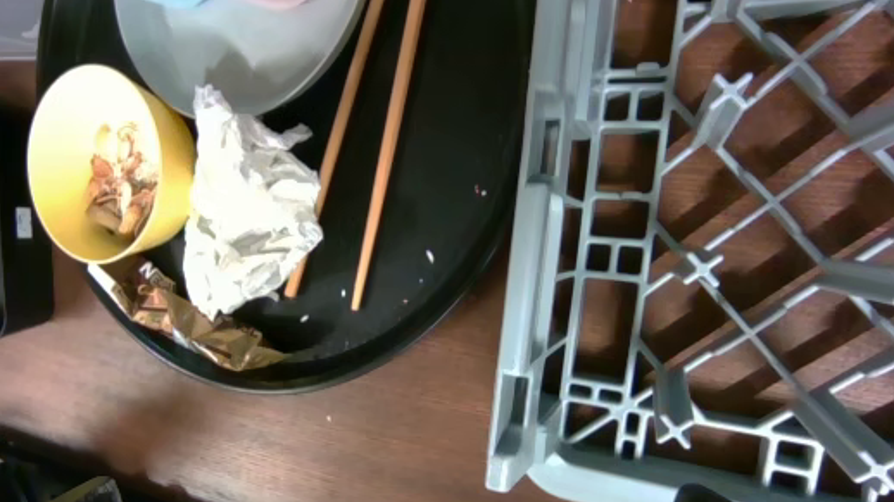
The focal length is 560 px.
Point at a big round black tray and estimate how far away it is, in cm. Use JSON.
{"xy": [456, 166], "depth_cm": 29.6}
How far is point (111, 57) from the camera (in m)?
0.396
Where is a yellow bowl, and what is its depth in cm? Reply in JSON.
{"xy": [92, 99], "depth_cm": 36.6}
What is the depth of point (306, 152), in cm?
33.3
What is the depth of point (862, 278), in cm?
18.2
